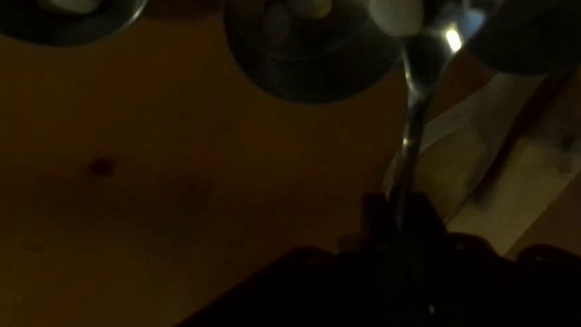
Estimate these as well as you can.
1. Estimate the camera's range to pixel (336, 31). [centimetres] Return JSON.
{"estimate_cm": 19.8}
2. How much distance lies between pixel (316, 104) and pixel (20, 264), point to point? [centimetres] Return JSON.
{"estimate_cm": 17.2}
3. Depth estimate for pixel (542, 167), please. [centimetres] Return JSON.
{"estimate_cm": 25.0}
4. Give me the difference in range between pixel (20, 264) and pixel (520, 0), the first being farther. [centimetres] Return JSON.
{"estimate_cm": 5.7}
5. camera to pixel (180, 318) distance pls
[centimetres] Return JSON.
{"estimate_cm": 30.7}
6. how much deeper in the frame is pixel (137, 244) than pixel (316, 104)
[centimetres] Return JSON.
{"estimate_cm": 7.1}
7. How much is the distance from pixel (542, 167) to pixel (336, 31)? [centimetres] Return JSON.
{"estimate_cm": 13.7}
